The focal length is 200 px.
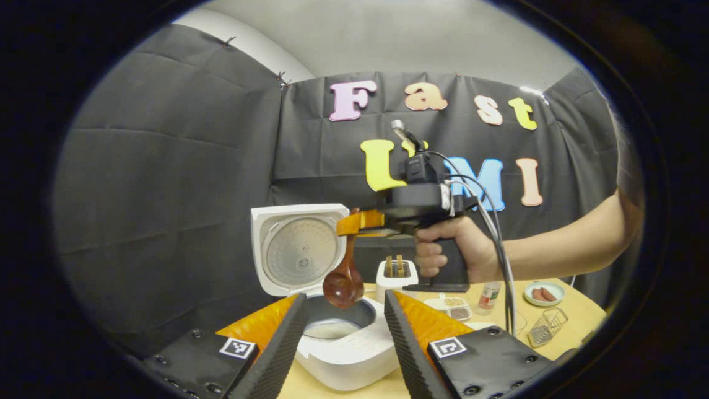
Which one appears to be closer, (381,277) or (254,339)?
(254,339)

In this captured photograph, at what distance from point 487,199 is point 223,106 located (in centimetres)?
144.3

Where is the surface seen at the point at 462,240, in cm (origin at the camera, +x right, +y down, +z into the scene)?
(13.3, 5.6, 21.2)

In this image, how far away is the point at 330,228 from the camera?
498mm

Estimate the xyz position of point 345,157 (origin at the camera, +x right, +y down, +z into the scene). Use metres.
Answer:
(-0.045, -0.254, 1.031)

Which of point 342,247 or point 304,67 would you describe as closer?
point 342,247

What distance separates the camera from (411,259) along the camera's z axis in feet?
3.156

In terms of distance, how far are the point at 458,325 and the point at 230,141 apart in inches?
41.68

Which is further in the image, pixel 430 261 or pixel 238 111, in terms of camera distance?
pixel 238 111

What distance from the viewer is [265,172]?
102.3 cm

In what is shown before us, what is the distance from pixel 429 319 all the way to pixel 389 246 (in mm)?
912

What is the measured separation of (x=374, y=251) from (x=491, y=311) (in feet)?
2.195

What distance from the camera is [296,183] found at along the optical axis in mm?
1056

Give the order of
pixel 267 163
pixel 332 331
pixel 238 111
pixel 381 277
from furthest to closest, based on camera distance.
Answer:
pixel 267 163 → pixel 238 111 → pixel 381 277 → pixel 332 331

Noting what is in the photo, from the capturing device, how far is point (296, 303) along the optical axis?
12.4 cm

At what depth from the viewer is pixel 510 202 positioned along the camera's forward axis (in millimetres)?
860

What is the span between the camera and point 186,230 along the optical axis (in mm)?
577

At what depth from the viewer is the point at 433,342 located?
6.7 cm

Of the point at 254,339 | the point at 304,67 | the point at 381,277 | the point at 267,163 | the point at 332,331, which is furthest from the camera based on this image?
the point at 304,67

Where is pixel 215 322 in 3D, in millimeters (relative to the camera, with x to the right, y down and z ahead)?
(-665, 664, 586)

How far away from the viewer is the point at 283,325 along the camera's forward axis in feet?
0.305

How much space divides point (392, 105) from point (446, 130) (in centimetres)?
34.7

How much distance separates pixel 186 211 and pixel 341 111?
39.37 inches
